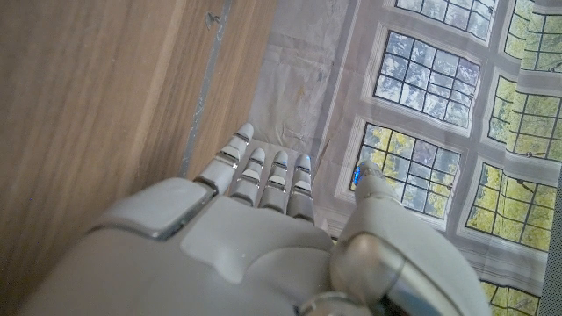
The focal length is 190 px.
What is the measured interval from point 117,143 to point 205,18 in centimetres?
14.8

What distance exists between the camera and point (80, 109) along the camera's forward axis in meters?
0.106

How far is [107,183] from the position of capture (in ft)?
0.443

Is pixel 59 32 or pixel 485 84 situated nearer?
pixel 59 32

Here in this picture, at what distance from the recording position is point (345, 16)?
1.682 ft

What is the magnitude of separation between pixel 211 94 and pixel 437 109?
1.842 feet

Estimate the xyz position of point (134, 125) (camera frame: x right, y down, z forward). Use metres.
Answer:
(-0.112, -0.027, 0.146)

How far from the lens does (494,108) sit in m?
0.533

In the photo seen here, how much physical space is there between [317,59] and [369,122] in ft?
0.663

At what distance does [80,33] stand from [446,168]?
2.208 feet

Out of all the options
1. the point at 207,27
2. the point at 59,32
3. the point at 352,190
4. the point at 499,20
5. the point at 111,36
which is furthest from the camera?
the point at 499,20

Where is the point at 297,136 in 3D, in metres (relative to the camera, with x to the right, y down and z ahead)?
(0.032, -0.067, 0.498)

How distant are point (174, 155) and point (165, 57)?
0.295ft

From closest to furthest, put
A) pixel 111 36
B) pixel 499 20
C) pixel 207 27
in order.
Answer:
pixel 111 36 → pixel 207 27 → pixel 499 20

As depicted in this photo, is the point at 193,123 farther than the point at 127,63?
Yes

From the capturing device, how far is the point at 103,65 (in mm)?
113

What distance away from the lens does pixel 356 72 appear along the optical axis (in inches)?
19.79

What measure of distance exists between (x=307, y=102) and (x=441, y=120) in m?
0.354

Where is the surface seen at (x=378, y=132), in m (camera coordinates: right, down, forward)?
(0.240, -0.075, 0.496)

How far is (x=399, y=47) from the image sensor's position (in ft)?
1.662

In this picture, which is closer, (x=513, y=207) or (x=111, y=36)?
(x=111, y=36)

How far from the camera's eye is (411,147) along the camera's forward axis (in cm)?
50.1

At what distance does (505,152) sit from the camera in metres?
0.562
